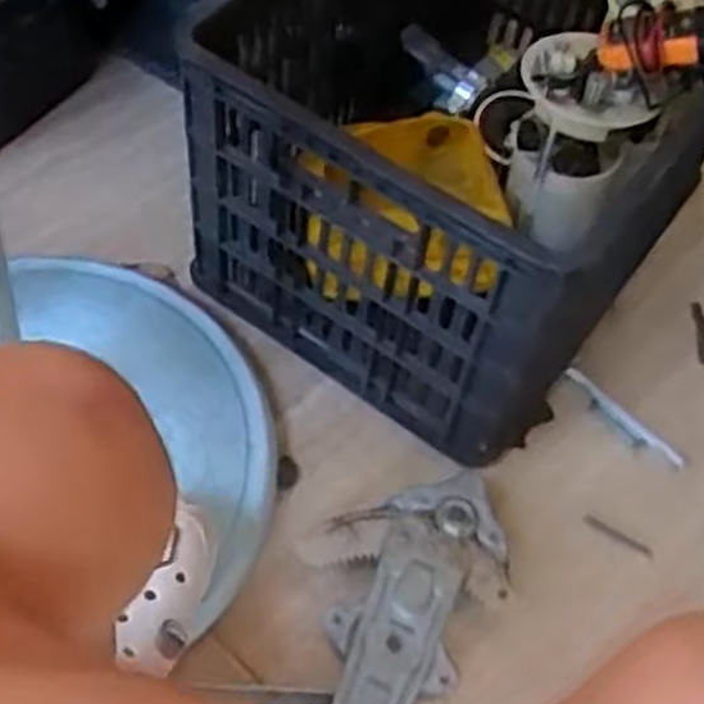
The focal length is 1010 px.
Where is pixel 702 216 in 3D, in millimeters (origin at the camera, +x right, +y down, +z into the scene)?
(350, -136, 1005)

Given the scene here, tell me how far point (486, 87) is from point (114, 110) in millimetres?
375

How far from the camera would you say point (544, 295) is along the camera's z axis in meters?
0.632

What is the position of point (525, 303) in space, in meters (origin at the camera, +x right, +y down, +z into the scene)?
(0.112, -0.032, 0.651)

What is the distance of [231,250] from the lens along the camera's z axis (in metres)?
0.831

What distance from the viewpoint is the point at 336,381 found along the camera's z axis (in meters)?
0.859

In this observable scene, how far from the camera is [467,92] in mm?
980

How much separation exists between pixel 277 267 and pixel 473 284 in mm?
196

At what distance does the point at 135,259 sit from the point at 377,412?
0.263 m

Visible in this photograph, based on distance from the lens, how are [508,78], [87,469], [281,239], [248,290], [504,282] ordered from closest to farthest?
1. [87,469]
2. [504,282]
3. [281,239]
4. [248,290]
5. [508,78]

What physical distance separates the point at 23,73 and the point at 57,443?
72.8cm

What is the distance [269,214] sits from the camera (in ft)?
2.523

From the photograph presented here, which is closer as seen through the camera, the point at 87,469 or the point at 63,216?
the point at 87,469

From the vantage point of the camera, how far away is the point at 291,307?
86.0cm

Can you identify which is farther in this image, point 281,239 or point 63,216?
point 63,216

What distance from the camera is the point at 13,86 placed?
898 millimetres

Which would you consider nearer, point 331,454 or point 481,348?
point 481,348

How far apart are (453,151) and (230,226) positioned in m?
0.252

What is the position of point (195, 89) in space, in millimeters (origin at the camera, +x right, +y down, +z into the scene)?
(-111, -187, 708)

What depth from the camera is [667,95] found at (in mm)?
784

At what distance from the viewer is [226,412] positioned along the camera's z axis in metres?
0.809

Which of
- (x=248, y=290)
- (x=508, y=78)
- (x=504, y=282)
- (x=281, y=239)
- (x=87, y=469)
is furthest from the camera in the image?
(x=508, y=78)

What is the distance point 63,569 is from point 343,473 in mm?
570
